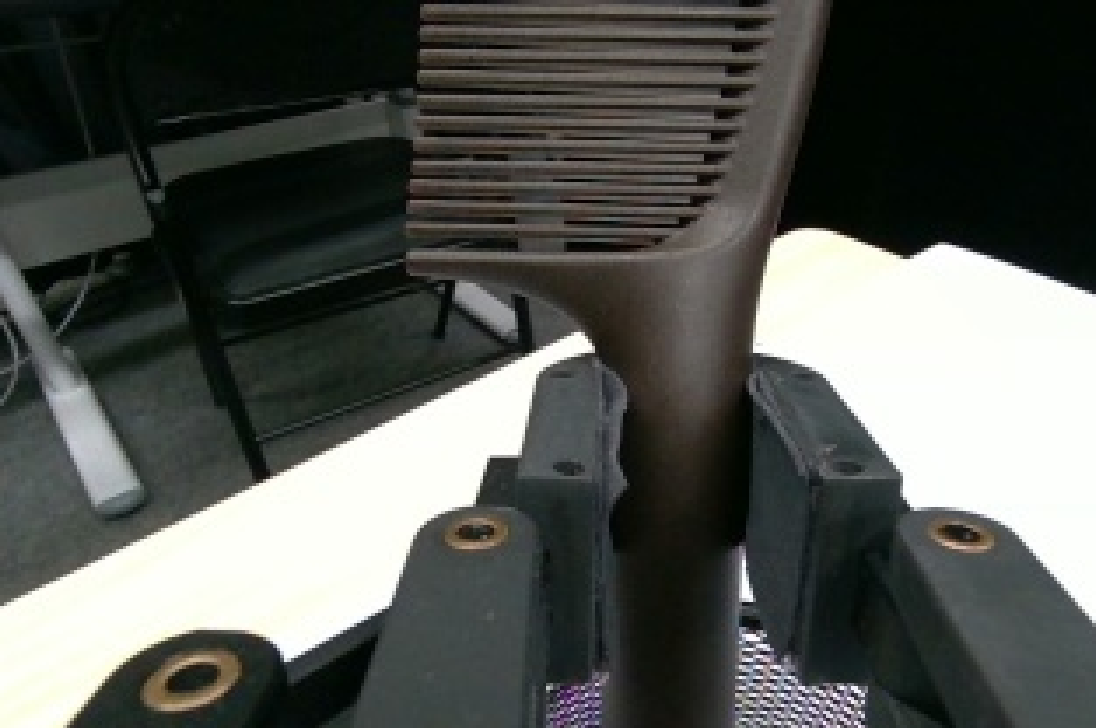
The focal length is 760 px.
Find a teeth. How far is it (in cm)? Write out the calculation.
Pixel: (583, 96)
Endpoints: (418, 124), (740, 124)
Span in pixels = 740 - 418 = 322 px
Physical span: about 4.2 cm
Distance from the camera = focal length * physical span / span in pixels = 760 * 4.2 / 322 = 9.9 cm
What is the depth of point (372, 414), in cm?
133.0
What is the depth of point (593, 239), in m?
0.10
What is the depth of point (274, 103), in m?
0.84
